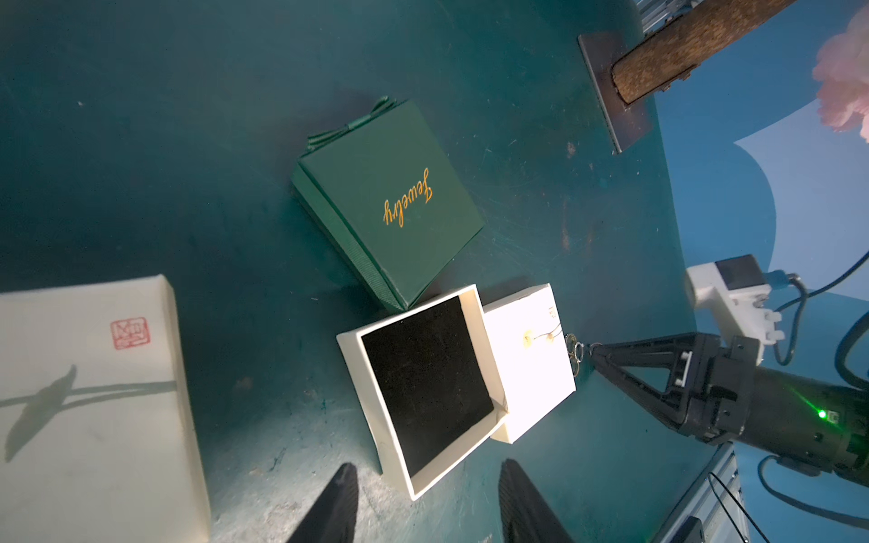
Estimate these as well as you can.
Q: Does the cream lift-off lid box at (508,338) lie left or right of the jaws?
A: Right.
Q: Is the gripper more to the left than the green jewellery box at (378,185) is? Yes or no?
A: No.
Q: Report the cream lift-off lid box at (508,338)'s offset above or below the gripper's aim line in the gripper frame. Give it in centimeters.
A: Down 3.6 cm.
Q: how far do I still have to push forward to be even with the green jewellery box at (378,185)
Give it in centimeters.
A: 9.9 cm.
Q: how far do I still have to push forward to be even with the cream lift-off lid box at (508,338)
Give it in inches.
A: 4.3 in.
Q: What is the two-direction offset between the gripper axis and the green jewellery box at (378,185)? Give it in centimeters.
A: Left 2.6 cm, then up 6.1 cm.
